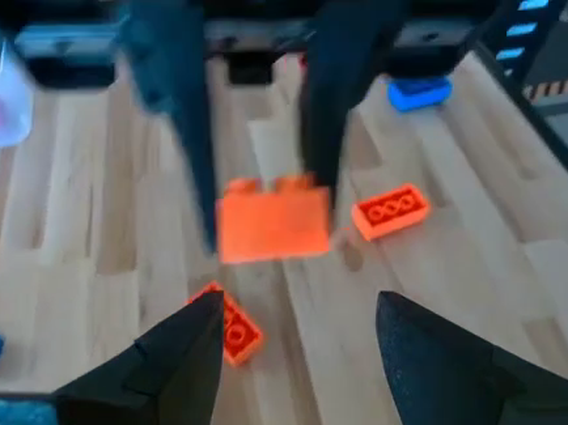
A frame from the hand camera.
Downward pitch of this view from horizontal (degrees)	53
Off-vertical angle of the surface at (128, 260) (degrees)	90
